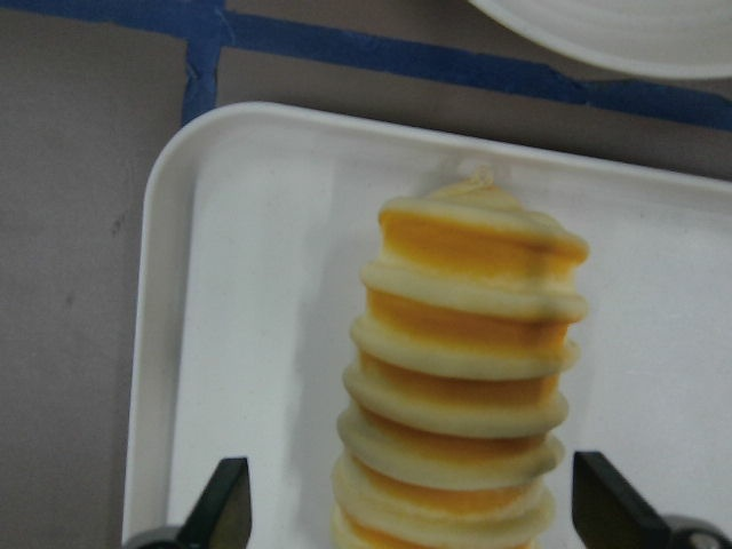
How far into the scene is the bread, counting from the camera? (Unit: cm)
13.4 centimetres, roughly.
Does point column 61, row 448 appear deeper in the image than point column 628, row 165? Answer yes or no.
Yes
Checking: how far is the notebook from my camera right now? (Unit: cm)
I'd need a view that shows the notebook, and this one doesn't.
